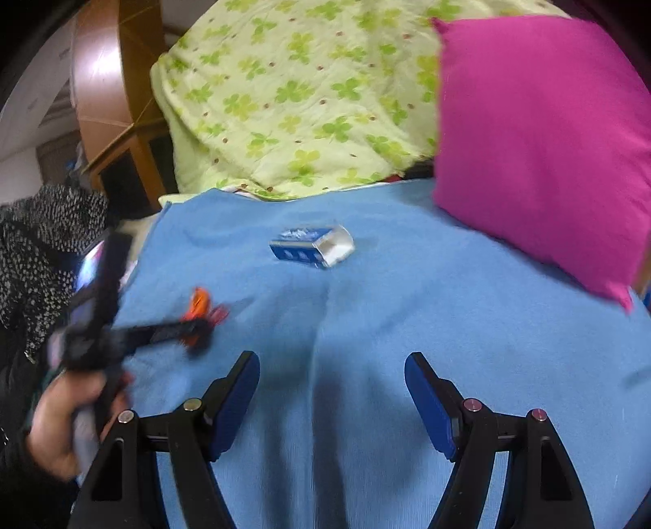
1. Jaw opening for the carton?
Approx. 5.1 centimeters
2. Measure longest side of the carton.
Approx. 11.1 centimeters
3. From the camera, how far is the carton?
Approx. 28.1 centimeters
